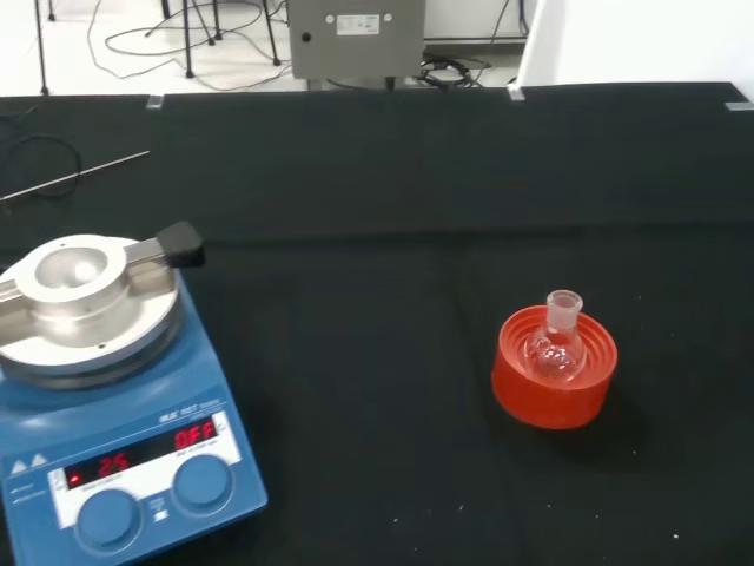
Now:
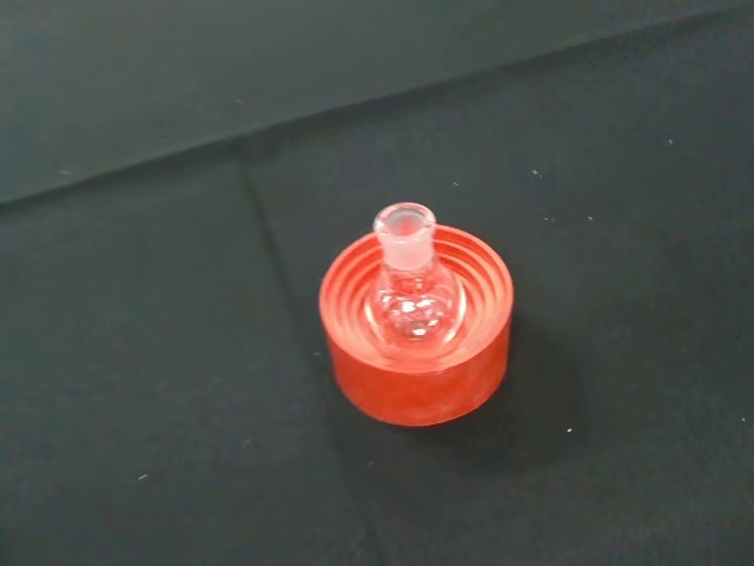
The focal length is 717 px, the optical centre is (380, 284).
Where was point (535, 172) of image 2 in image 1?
[639, 297]
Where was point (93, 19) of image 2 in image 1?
[348, 132]
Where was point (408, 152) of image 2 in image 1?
[554, 265]
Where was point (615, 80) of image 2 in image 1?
[706, 250]
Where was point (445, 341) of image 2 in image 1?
[568, 380]
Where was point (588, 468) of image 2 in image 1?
[643, 474]
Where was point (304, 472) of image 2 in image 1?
[467, 435]
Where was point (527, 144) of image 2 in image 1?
[636, 278]
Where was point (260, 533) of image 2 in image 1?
[439, 460]
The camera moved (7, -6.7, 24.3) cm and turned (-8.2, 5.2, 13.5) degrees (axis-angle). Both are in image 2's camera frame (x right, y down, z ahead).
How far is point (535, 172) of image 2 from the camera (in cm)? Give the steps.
Same point in image 1: (639, 297)
Lens distortion: small
Without the rotation = (639, 297) rotated by (8.2, -5.2, -13.5) degrees = (555, 143)
Shift in y = 143 − 172 = -29 px
Pixels from centre = 143 − 284 = -141 px
Depth = (focal length × move down − pixels from centre × move ahead) / shift = (717 × (-6.7) − (-141) × 24.3) / (-29) = (-4803.9 − (-3426.3)) / (-29) = -1377.6 / (-29) = 47.5 cm
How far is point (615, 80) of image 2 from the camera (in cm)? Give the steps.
Same point in image 1: (706, 250)
Lens distortion: small
Without the rotation = (706, 250) rotated by (8.2, -5.2, -13.5) degrees = (609, 82)
Shift in x = 609 − 615 = -6 px, too small to triangulate
Estimated depth ≈ 53.4 cm
